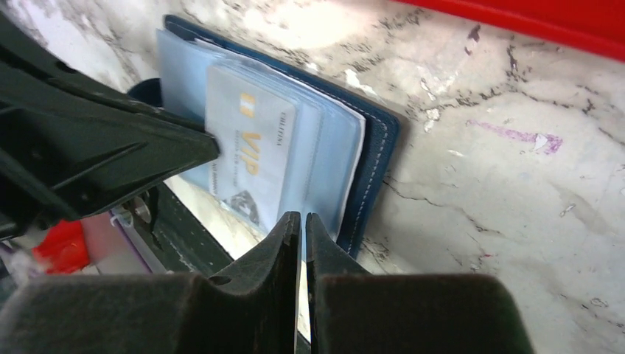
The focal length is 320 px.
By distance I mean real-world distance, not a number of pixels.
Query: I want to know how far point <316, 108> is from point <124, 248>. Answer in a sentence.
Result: Measured in 3D, the distance from point <316, 108> to point <124, 248> is 43.7 cm.
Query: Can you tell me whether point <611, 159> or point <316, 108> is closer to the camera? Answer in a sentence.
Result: Between point <611, 159> and point <316, 108>, the one closer to the camera is point <611, 159>.
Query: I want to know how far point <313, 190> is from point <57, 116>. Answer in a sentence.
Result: The vector from point <313, 190> to point <57, 116> has a length of 11.7 cm.
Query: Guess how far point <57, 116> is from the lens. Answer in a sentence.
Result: The camera sees point <57, 116> at a depth of 13.8 cm.
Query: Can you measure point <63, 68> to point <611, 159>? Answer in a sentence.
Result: The actual distance between point <63, 68> and point <611, 159> is close to 22.0 cm.
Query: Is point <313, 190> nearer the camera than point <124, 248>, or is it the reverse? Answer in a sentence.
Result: Comparing how far point <313, 190> and point <124, 248> are from the camera, the nearer is point <313, 190>.
